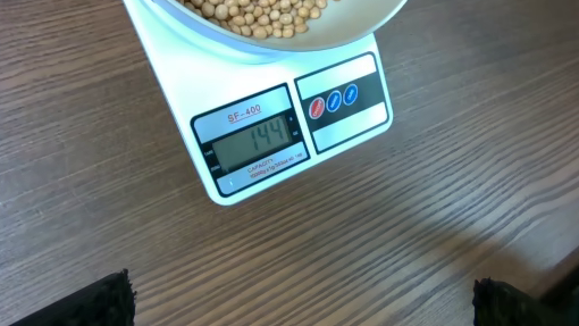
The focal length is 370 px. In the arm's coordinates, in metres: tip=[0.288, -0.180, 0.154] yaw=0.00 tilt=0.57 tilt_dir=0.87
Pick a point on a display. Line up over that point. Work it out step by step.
Display: pixel (250, 143)
Where the gripper would land: (216, 207)
Error right in the image ~ 0.019 m
Error up in the image ~ 0.044 m
Image right, in the arm's axes = (cos(yaw), sin(yaw)) = (cos(0.00), sin(0.00)) = (1.000, 0.000)
Image up, in the arm's axes = (-sin(yaw), cos(yaw)) = (0.000, 1.000)
Move = error right * image right + error up * image up = 0.019 * (1.000, 0.000) + 0.044 * (0.000, 1.000) = (0.019, 0.044) m
Target = tip + move = (0.288, -0.180) + (0.019, 0.044) = (0.307, -0.136) m
Distance to move = sqrt(0.019**2 + 0.044**2) = 0.048 m
Lined up to begin with (within 0.02 m)? 0.048 >= 0.02, so no
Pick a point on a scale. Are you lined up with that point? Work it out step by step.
Scale: pixel (275, 109)
Where the gripper would land: (216, 207)
Error right in the image ~ 0.035 m
Error up in the image ~ 0.066 m
Image right, in the arm's axes = (cos(yaw), sin(yaw)) = (cos(0.00), sin(0.00)) = (1.000, 0.000)
Image up, in the arm's axes = (-sin(yaw), cos(yaw)) = (0.000, 1.000)
Move = error right * image right + error up * image up = 0.035 * (1.000, 0.000) + 0.066 * (0.000, 1.000) = (0.035, 0.066) m
Target = tip + move = (0.288, -0.180) + (0.035, 0.066) = (0.323, -0.114) m
Distance to move = sqrt(0.035**2 + 0.066**2) = 0.075 m
Lined up (within 0.02 m)? 0.075 >= 0.02, so no
